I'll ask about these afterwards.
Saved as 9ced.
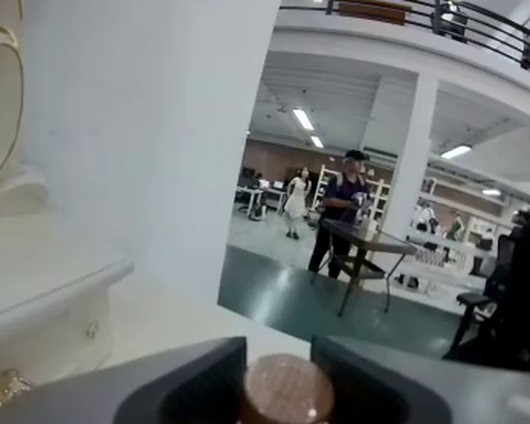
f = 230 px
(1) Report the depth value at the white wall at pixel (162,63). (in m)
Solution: 0.29 metres
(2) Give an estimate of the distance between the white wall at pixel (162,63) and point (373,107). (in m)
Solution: 3.62 metres
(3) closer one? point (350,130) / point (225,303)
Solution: point (225,303)
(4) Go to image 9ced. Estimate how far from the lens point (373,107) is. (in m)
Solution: 3.13 metres
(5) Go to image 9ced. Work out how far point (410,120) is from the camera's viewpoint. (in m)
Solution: 1.91 metres
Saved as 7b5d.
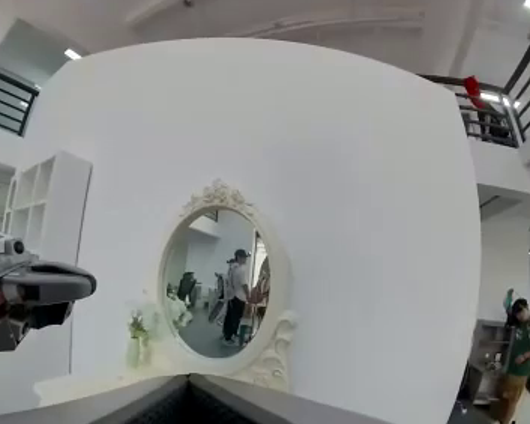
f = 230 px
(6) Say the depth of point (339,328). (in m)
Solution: 0.65 metres
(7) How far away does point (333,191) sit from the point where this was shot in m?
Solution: 0.78 metres
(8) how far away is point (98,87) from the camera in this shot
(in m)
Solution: 1.44 metres
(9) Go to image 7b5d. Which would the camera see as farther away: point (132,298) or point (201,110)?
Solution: point (201,110)
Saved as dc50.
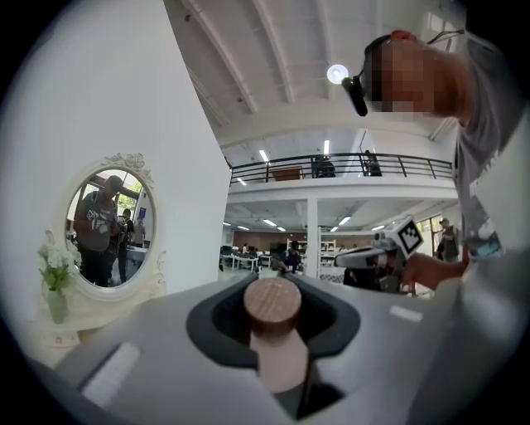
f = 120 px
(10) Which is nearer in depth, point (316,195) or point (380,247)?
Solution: point (380,247)
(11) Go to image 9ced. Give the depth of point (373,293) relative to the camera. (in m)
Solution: 2.15 metres
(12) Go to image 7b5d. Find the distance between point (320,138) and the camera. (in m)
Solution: 0.84 metres
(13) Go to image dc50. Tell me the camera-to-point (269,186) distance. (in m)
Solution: 3.09 metres
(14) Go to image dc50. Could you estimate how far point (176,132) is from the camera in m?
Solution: 0.66 metres
